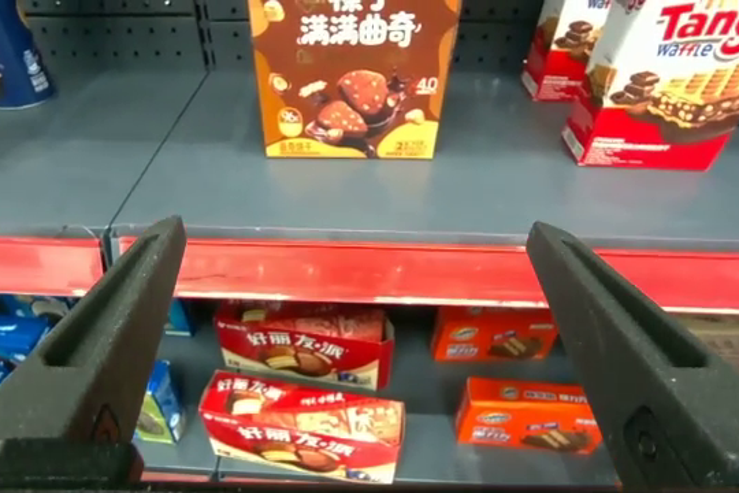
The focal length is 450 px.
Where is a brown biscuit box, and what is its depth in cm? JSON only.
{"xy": [352, 55], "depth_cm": 30.0}
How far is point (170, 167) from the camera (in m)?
0.35
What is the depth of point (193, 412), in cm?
62.7
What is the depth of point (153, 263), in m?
0.10
